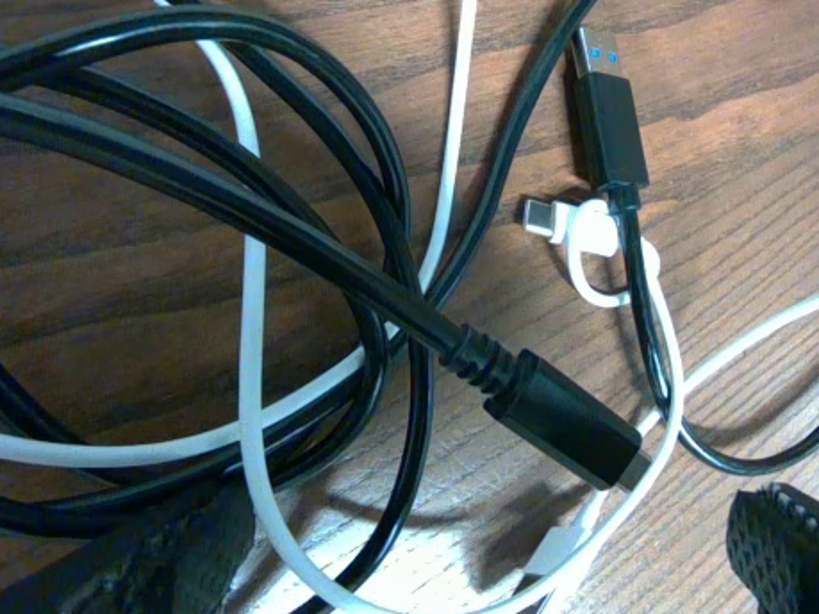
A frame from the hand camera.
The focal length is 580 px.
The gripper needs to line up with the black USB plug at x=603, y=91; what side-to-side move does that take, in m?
0.027 meters right
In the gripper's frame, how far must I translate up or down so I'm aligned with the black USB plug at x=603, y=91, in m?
0.059 meters up
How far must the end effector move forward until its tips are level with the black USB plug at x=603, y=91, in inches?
Roughly 3.1 inches
